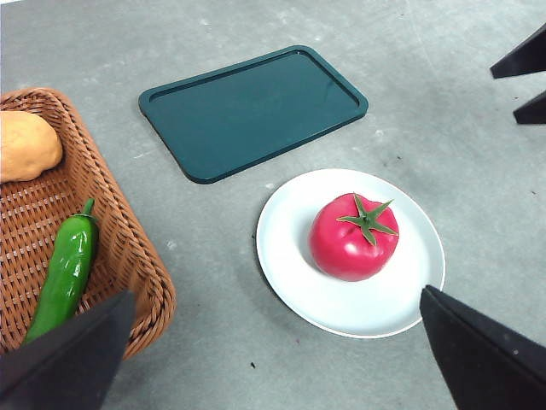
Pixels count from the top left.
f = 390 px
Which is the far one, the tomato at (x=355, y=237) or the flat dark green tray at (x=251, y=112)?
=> the flat dark green tray
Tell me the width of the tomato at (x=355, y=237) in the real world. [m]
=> about 0.074 metres
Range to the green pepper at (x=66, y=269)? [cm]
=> about 30.9 centimetres
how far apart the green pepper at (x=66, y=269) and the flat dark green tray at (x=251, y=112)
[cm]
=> about 28.2 centimetres
